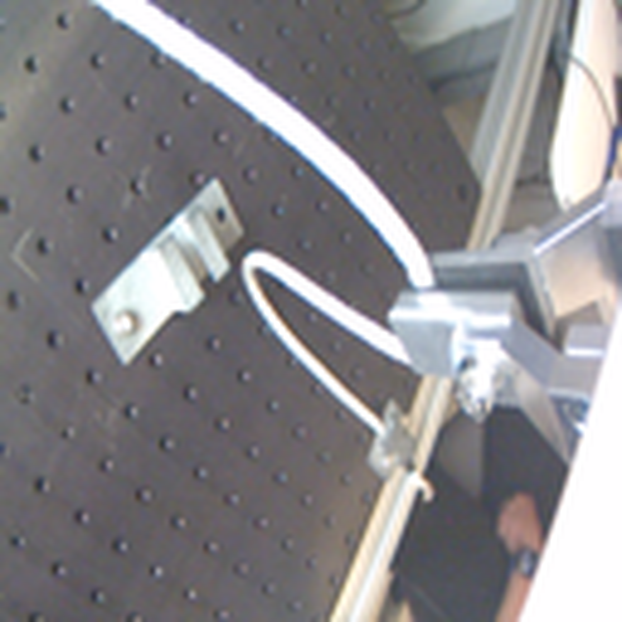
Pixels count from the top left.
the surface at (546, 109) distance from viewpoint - 1.27 meters
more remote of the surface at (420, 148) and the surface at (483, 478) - the surface at (483, 478)
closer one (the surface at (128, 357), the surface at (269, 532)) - the surface at (128, 357)
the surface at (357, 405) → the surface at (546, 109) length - 1.22 meters
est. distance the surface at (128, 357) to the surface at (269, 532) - 0.12 meters
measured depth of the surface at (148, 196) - 0.26 meters
